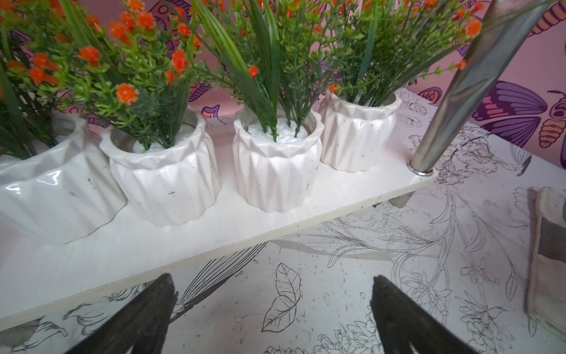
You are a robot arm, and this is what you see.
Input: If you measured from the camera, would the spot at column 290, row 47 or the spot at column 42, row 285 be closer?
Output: Closer: the spot at column 290, row 47
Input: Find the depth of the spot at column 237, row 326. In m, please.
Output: Roughly 0.196 m from the viewpoint.
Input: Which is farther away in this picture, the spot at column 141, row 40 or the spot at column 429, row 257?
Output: The more distant is the spot at column 429, row 257.
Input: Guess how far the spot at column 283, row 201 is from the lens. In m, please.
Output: Roughly 0.199 m.
